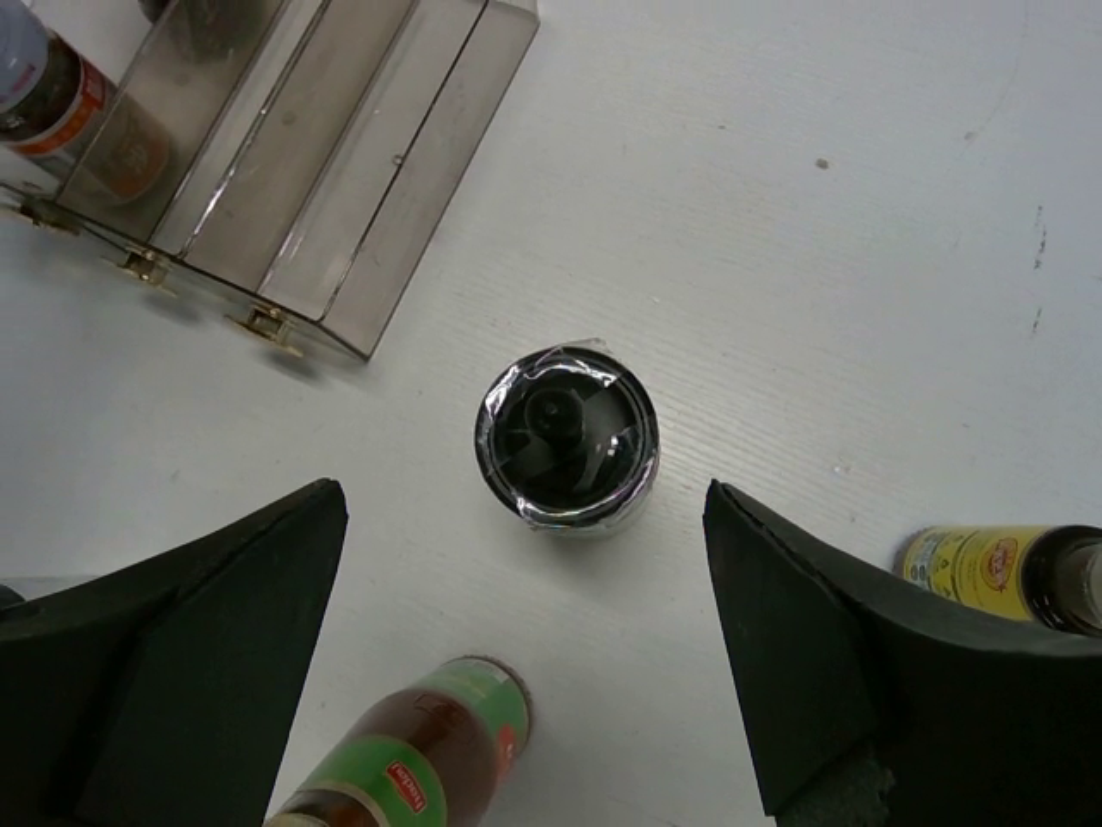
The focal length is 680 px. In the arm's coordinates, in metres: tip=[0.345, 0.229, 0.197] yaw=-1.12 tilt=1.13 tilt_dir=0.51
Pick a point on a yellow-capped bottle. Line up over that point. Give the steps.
Yellow-capped bottle: at (414, 758)
Going straight down, the gripper lands at: (561, 527)
Offset right in the picture ≈ -0.040 m
Offset up in the picture ≈ -0.067 m
Picture right, in the arm's axes = (cos(yaw), sin(yaw)) = (cos(-1.12), sin(-1.12)) = (0.436, -0.900)
Picture up, in the arm's axes = (-sin(yaw), cos(yaw)) = (0.900, 0.436)
Move = offset right × picture right + offset up × picture up = -0.040 × (0.436, -0.900) + (-0.067) × (0.900, 0.436) = (-0.078, 0.007) m
Target = tip + move = (0.345, 0.229) + (-0.078, 0.007) = (0.267, 0.236) m
Length of the move = √((-0.078)² + 0.007²) = 0.078 m
Already lined up (within 0.02 m)? 0.078 ≥ 0.02, so no
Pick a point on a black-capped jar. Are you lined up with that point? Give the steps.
Black-capped jar: at (565, 436)
Going straight down, the gripper lands at: (561, 527)
Offset right in the picture ≈ 0.005 m
Offset up in the picture ≈ 0.023 m
Picture right, in the arm's axes = (cos(yaw), sin(yaw)) = (cos(-1.12), sin(-1.12)) = (0.436, -0.900)
Picture up, in the arm's axes = (-sin(yaw), cos(yaw)) = (0.900, 0.436)
Move = offset right × picture right + offset up × picture up = 0.005 × (0.436, -0.900) + 0.023 × (0.900, 0.436) = (0.023, 0.006) m
Target = tip + move = (0.345, 0.229) + (0.023, 0.006) = (0.368, 0.235) m
Length of the move = √(0.023² + 0.006²) = 0.024 m
Lined up (within 0.02 m)? 0.024 ≥ 0.02, so no
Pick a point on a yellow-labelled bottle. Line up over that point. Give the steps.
Yellow-labelled bottle: at (1008, 572)
Going straight down, the gripper lands at: (561, 527)
Offset right in the picture ≈ 0.141 m
Offset up in the picture ≈ -0.014 m
Picture right, in the arm's axes = (cos(yaw), sin(yaw)) = (cos(-1.12), sin(-1.12)) = (0.436, -0.900)
Picture up, in the arm's axes = (-sin(yaw), cos(yaw)) = (0.900, 0.436)
Move = offset right × picture right + offset up × picture up = 0.141 × (0.436, -0.900) + (-0.014) × (0.900, 0.436) = (0.049, -0.133) m
Target = tip + move = (0.345, 0.229) + (0.049, -0.133) = (0.394, 0.096) m
Length of the move = √(0.049² + (-0.133)²) = 0.142 m
Already lined up (within 0.02 m)? 0.142 ≥ 0.02, so no
